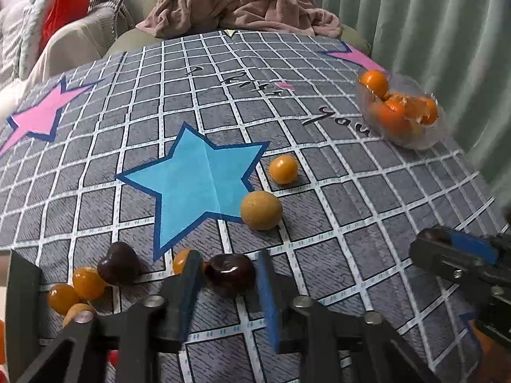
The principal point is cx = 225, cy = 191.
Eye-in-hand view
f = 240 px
Give me the signed offset of the dark cherry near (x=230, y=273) from the camera along each of the axes x forward, y left, z up, in inches. (4.8, 0.0, -1.7)
